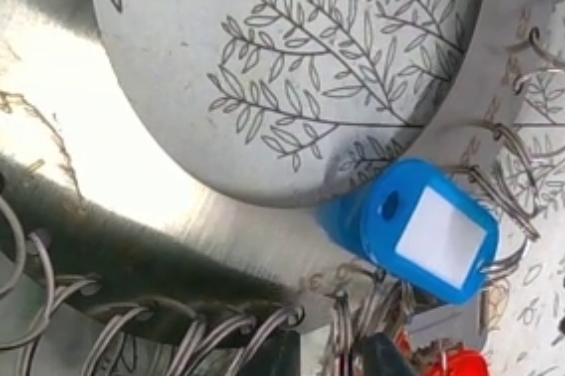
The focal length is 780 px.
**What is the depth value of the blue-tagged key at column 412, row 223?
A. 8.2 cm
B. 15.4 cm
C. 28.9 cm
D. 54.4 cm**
B. 15.4 cm

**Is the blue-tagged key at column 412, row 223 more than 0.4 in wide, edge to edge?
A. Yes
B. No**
A. Yes

